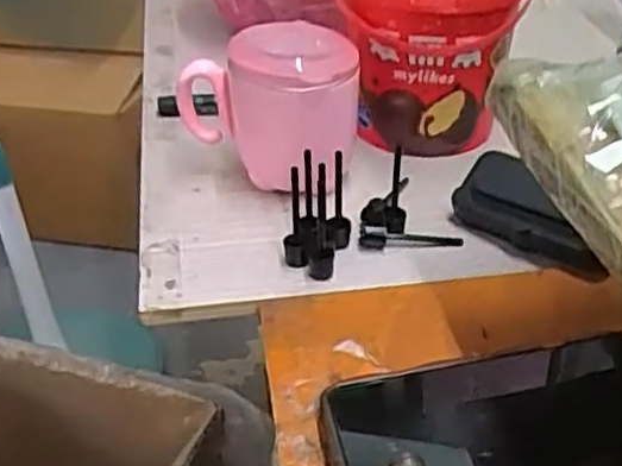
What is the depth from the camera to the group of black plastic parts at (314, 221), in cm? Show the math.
Edges: (336, 151), (322, 281)
True size across the view: about 7.6 cm
Size in pixels = sqrt((336 - 322)^2 + (281 - 151)^2) = 131 px
Focal length: about 830 px
Distance = focal length * true size / size in pixels = 830 * 7.6 / 131 = 48.2 cm
